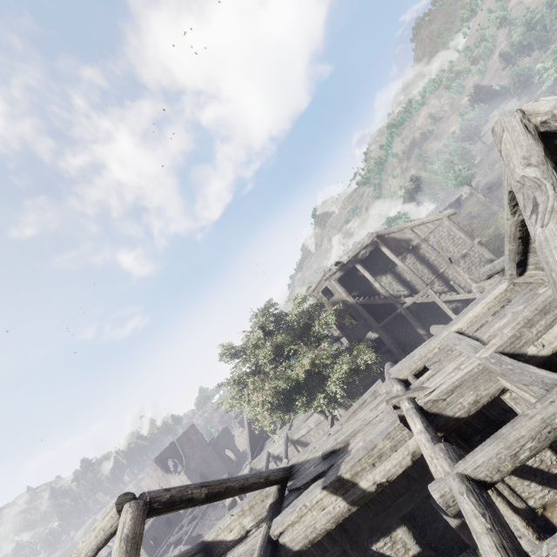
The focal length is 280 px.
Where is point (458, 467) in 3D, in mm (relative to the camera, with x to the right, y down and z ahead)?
(2675, 2817, 4145)

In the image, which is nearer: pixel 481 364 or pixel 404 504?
pixel 481 364

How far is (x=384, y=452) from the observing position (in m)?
6.36

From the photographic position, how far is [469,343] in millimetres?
6805

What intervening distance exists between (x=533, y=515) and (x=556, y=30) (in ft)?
409

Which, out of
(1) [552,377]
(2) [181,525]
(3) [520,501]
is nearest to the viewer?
(1) [552,377]

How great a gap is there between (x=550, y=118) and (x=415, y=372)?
22.0 ft

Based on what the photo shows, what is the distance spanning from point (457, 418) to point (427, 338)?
16041 mm

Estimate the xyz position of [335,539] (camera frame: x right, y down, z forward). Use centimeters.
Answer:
(189, 866, 925)

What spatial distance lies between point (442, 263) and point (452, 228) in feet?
9.18

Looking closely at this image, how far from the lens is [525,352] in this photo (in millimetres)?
5750

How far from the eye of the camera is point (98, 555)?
1817 inches

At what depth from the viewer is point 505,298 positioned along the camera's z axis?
7562 millimetres

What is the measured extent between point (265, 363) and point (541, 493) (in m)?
13.5

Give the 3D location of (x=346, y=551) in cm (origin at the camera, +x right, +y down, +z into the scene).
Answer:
(225, 899, 918)

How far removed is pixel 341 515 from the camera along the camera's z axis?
6.48 meters

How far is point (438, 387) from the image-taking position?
629cm

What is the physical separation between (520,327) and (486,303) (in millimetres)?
2197

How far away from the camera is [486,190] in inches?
2056

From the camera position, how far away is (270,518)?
24.7ft

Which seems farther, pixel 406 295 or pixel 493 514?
pixel 406 295

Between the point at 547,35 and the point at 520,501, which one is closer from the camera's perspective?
the point at 520,501

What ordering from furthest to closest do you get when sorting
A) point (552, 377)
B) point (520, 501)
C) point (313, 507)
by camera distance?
point (520, 501)
point (313, 507)
point (552, 377)
